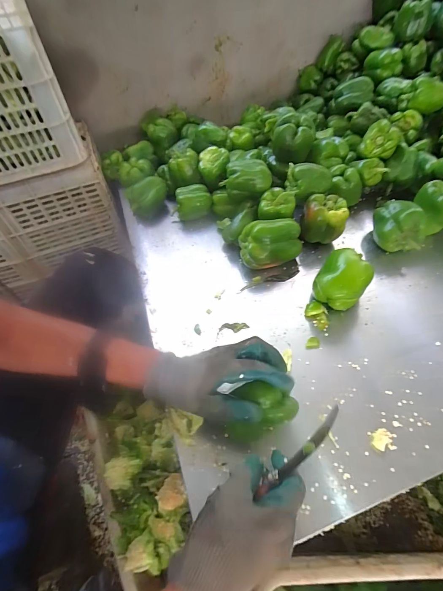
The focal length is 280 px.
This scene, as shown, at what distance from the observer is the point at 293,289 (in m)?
0.579

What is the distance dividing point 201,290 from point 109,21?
842 mm

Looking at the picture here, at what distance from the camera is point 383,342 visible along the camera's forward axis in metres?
0.492

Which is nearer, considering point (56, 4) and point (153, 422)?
point (153, 422)

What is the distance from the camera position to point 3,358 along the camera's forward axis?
35.3 cm

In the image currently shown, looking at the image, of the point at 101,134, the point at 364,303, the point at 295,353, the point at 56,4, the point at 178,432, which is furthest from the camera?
the point at 101,134

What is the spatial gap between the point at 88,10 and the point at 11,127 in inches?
18.87

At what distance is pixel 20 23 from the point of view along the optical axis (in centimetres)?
51.3

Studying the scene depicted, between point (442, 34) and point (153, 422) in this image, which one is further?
point (442, 34)

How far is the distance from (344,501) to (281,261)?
405 millimetres

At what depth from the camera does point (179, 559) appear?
25.6 cm

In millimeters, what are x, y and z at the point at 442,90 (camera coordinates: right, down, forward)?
(563, -523, 722)

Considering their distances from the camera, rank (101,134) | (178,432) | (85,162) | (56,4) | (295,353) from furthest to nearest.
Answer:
(101,134) → (56,4) → (85,162) → (295,353) → (178,432)

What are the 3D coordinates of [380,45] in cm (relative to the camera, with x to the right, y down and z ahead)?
(49.1, -76.9, 87.5)

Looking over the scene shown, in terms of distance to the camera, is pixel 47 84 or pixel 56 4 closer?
pixel 47 84

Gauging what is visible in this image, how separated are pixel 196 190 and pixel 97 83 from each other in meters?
0.565

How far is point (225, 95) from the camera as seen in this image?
0.957m

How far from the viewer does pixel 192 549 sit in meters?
0.257

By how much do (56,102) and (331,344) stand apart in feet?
2.461

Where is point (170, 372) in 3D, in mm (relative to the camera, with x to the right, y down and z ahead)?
(-66, 101, 369)

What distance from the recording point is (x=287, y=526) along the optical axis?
0.267 m

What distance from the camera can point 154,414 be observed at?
1.924 ft

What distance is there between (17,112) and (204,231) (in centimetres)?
45.4
